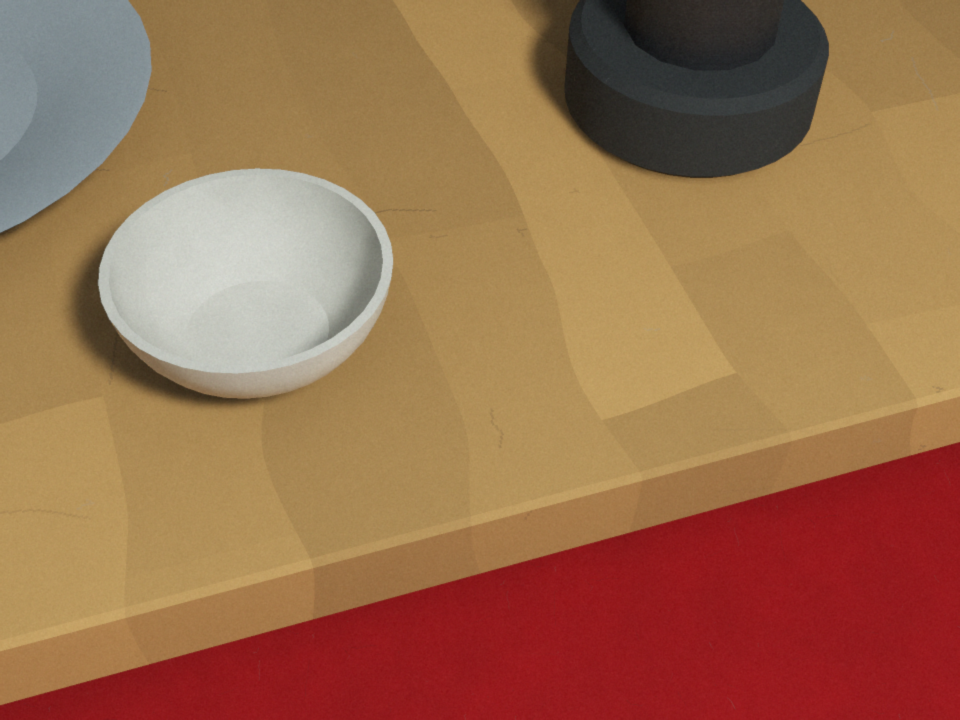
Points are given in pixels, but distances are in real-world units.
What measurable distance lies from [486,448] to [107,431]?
11.2 centimetres

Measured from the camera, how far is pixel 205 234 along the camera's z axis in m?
0.43

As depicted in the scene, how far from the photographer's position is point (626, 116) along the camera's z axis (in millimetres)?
465

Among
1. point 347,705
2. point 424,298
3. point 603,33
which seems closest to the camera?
point 424,298

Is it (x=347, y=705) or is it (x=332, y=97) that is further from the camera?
(x=347, y=705)

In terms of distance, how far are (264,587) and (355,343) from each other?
73mm

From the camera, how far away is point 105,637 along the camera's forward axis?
1.186 ft

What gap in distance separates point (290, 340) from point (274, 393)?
1.34 inches

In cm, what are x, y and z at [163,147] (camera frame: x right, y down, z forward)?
(-11.4, -7.7, 48.4)

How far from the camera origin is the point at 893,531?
1166 mm

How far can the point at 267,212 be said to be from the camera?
1.416 feet

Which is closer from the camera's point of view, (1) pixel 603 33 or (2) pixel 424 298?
(2) pixel 424 298

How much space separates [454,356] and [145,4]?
0.750ft

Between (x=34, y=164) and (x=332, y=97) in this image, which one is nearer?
(x=34, y=164)

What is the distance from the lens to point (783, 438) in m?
0.40

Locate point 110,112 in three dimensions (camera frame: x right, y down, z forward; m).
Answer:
(-0.131, -0.088, 0.474)

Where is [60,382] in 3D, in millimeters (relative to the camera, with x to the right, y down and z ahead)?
(-128, 7, 410)

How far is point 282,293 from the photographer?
431mm

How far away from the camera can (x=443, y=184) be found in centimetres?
47.4

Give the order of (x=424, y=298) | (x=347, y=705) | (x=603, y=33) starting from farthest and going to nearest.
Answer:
(x=347, y=705), (x=603, y=33), (x=424, y=298)

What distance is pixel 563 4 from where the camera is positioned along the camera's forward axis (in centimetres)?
55.0

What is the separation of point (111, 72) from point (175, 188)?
9.7cm

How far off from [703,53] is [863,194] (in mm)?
77
